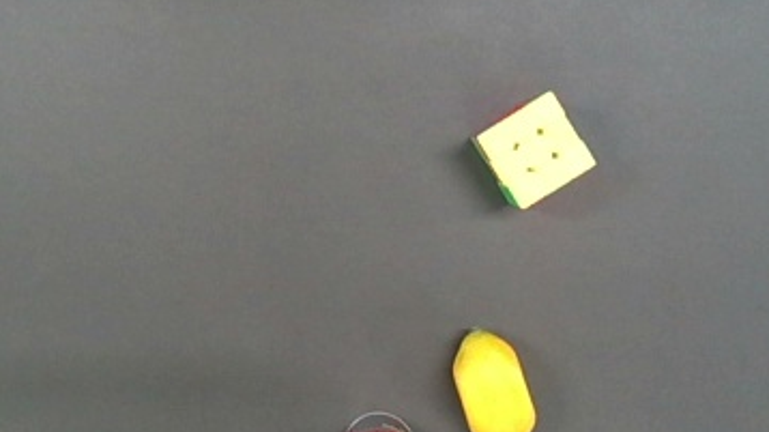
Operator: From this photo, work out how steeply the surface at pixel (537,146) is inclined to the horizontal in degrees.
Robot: 2
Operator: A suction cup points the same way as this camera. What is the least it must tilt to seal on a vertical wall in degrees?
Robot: 85
